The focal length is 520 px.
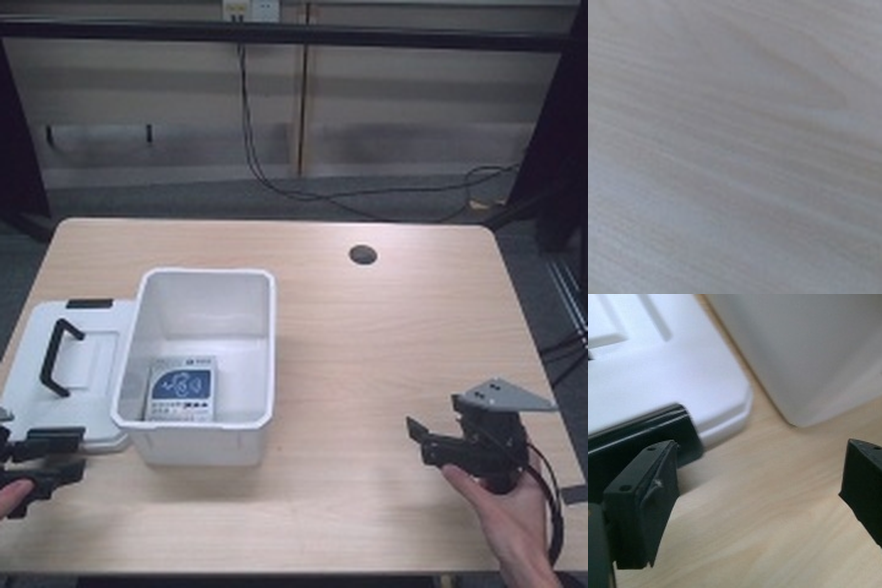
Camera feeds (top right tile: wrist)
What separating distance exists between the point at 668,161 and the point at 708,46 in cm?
5.5

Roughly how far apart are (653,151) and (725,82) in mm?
41

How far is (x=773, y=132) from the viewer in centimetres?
19.2

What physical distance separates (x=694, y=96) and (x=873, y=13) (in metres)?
0.089

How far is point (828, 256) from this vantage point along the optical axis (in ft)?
0.563

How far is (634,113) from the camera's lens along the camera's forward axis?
7.58 inches

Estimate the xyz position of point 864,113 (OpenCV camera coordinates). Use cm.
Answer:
(4.8, -1.3, 20.0)

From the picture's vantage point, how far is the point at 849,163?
0.188 m

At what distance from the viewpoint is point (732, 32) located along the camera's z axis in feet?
0.706

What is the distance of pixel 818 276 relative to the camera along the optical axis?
0.552 ft

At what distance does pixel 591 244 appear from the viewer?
0.167 m

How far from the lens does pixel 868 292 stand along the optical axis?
6.58 inches

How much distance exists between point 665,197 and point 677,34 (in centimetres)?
7.3

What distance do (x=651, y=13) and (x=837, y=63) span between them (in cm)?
8.1

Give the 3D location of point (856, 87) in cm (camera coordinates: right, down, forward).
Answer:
(4.6, -2.4, 20.5)

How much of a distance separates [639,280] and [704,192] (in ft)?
0.118

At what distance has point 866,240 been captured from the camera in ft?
0.575

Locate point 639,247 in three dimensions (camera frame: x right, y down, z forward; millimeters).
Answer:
(-31, 32, 168)
